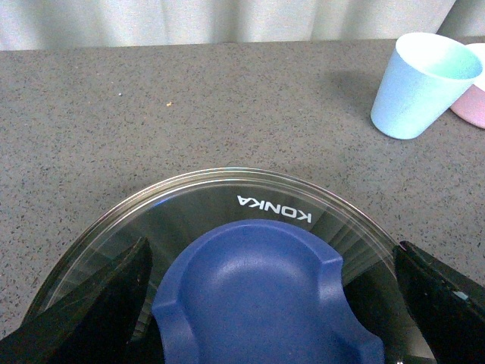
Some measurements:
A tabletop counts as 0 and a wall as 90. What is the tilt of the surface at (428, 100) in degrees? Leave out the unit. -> 81
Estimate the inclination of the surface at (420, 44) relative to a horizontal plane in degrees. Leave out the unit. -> 60
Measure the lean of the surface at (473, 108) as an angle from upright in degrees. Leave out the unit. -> 13
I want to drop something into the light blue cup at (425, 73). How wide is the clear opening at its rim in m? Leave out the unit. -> 0.068
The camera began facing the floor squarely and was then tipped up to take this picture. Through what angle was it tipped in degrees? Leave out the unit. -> 38
